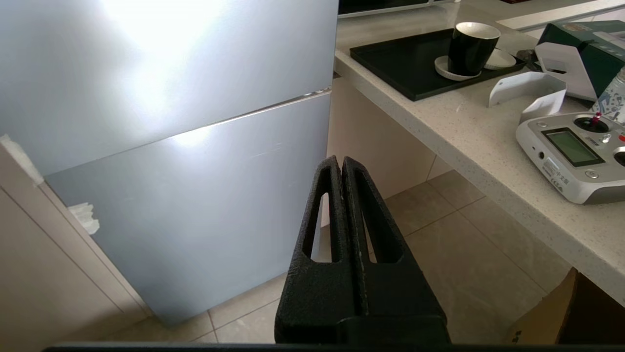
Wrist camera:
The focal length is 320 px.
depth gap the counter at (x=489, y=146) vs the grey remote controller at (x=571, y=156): 72 millimeters
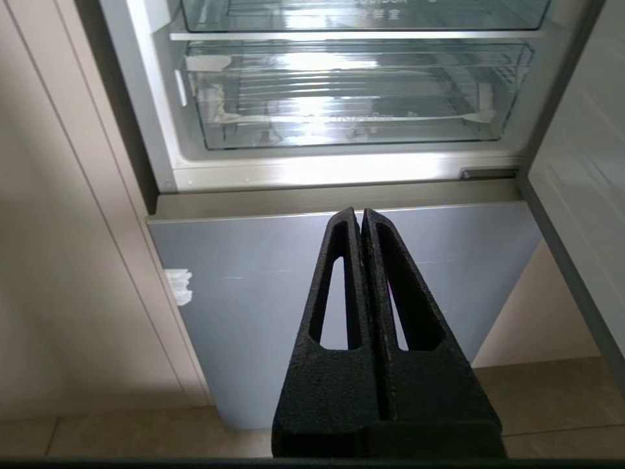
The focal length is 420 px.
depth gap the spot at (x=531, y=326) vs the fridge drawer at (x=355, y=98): 462 millimeters
